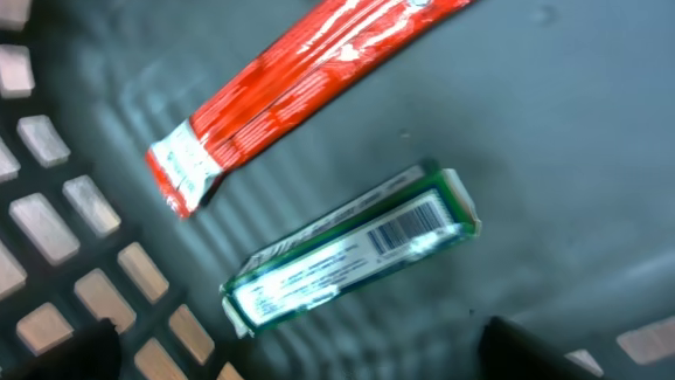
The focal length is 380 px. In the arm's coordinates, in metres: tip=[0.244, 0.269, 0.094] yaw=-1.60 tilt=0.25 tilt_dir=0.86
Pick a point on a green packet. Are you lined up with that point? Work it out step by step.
Green packet: pixel (411, 216)
Where the gripper would land: (324, 262)
Error right in the image ~ 0.028 m
Error up in the image ~ 0.021 m
Image right, in the arm's axes = (cos(yaw), sin(yaw)) = (cos(-1.60), sin(-1.60)) = (-0.029, -1.000)
Image up, in the arm's axes = (-sin(yaw), cos(yaw)) = (1.000, -0.029)
Move = error right * image right + error up * image up = 0.028 * (-0.029, -1.000) + 0.021 * (1.000, -0.029) = (0.020, -0.029) m
Target = tip + move = (0.244, 0.269) + (0.020, -0.029) = (0.264, 0.240) m
Length of the move = sqrt(0.020**2 + (-0.029)**2) = 0.035 m
Lined up (within 0.02 m)? 0.035 >= 0.02, so no
